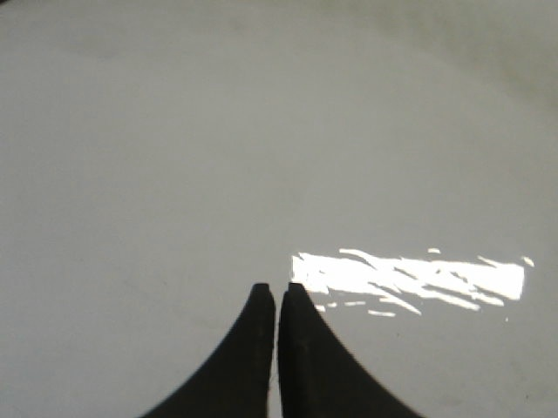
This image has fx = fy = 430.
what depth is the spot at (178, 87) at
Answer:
31.8 centimetres or so.
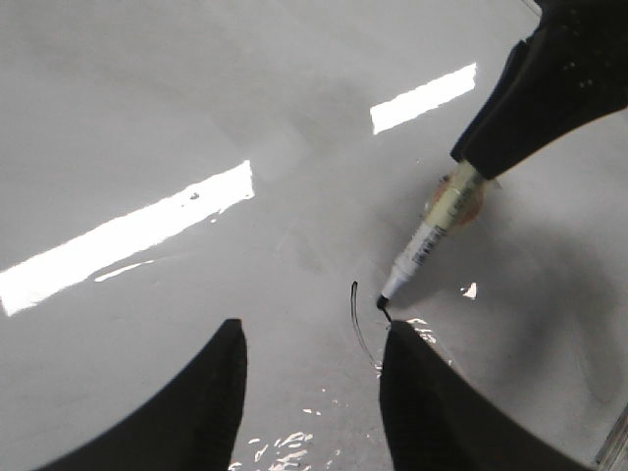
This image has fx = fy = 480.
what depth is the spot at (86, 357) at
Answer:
21.1 centimetres or so.
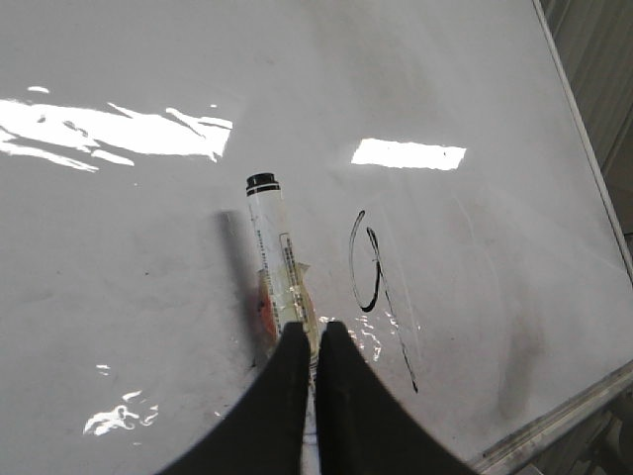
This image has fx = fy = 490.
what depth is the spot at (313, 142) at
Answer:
28.9 centimetres or so.
